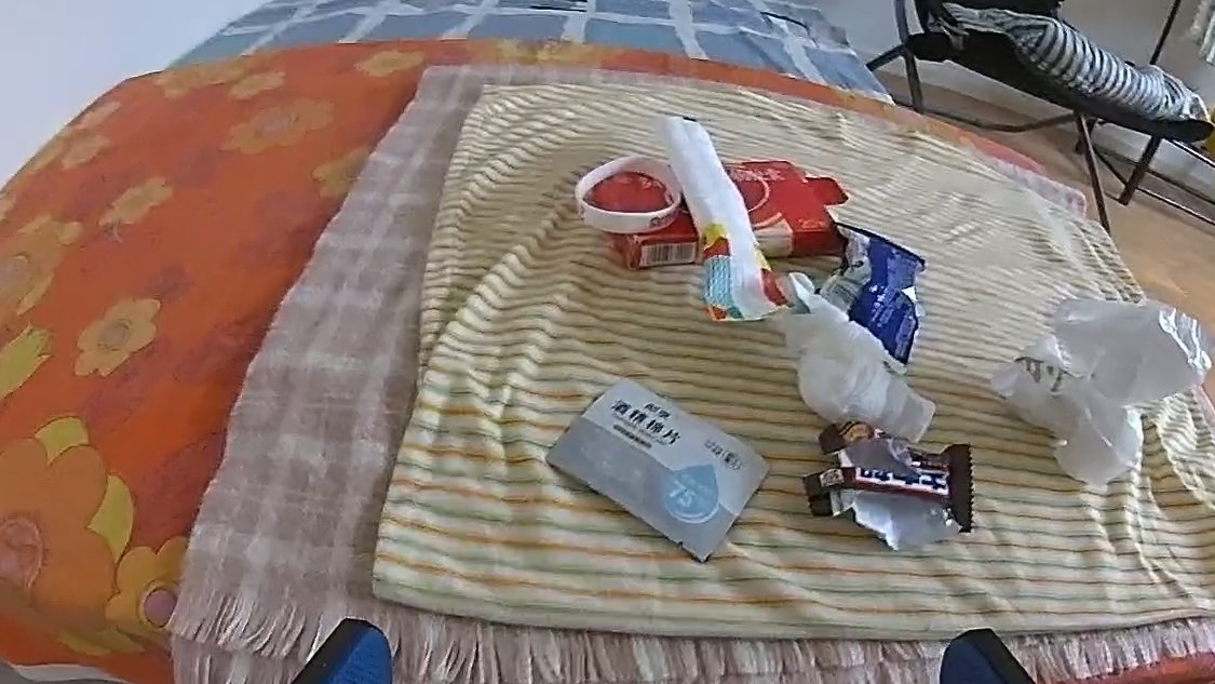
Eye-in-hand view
- Using column numbers that increase to the right, is the column of the blue packet at (885, 289) the smaller number compared with the grey wipes packet at (658, 483)?
- No
- If a gradient fades the image to black at its bottom edge, which of the crumpled white tissue or the grey wipes packet at (658, 483) would be dimmed more?
- The grey wipes packet
- Held up as a printed transparency and seen from its printed side, which side of the crumpled white tissue would the grey wipes packet at (658, 483) be on, right or left?
- Left
- Which vertical line of a 3x3 composition grid lies closer to the striped cloth at (873, 559): right or left?
- Right
- After a quarter turn to the right, which edge would the crumpled white tissue be closer to, the bottom or top?
- Bottom
